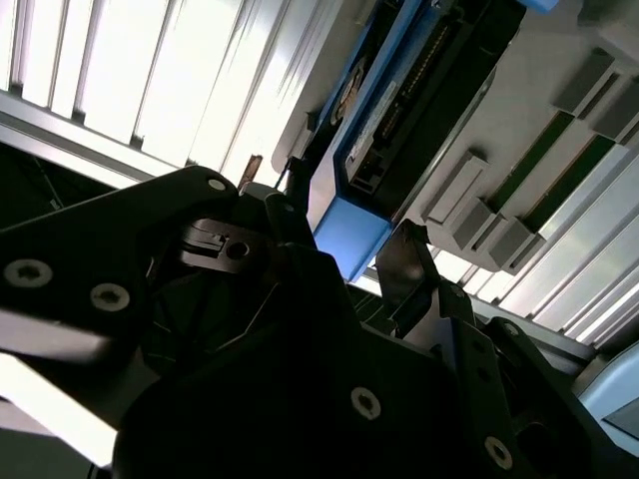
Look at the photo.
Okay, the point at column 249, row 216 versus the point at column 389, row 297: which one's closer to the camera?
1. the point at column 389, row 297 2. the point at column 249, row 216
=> 2.
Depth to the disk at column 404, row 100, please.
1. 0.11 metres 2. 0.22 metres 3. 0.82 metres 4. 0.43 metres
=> 1.
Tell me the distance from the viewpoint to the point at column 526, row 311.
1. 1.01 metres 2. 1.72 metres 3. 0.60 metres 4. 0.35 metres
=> 4.
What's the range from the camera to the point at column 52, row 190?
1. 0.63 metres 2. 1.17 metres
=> 2.
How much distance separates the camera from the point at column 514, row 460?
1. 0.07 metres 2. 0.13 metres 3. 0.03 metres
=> 1.
